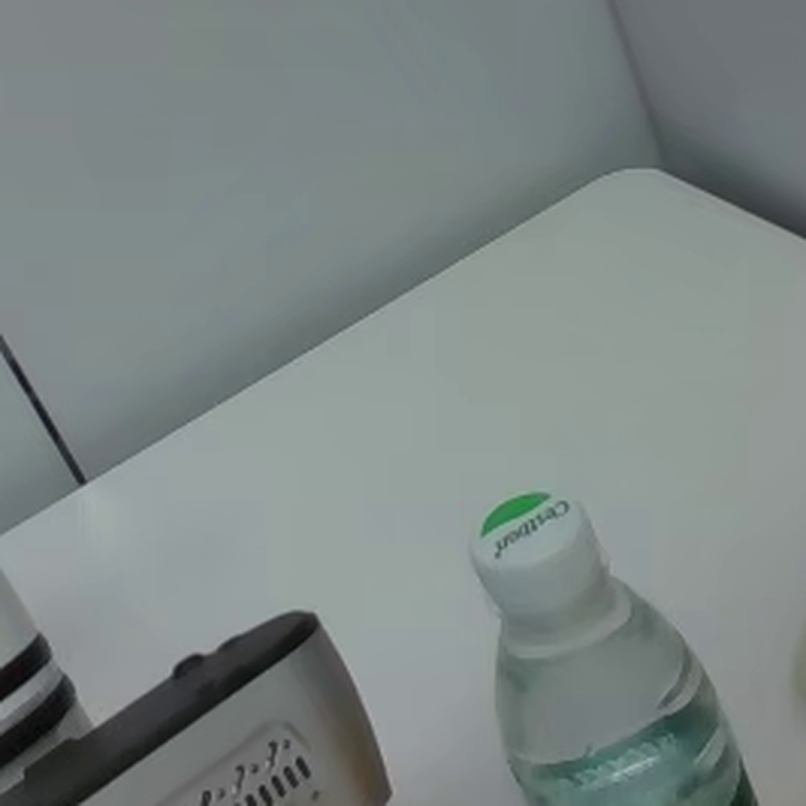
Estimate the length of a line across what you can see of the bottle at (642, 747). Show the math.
Physical span ≈ 5.8 cm
Edge pixels: (524, 797), (722, 714)
Span in the image = √((722 - 524)² + (797 - 714)²) = 215 px
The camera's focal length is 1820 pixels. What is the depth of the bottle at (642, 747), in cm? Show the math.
Depth = focal length · physical span / span in the image = 1820 · 5.8 / 215 = 49.1 cm
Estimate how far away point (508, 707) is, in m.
0.49
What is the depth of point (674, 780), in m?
0.48
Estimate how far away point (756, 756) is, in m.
0.61
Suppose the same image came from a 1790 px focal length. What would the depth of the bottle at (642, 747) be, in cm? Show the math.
Depth = focal length · physical span / span in the image = 1790 · 5.8 / 215 = 48.3 cm
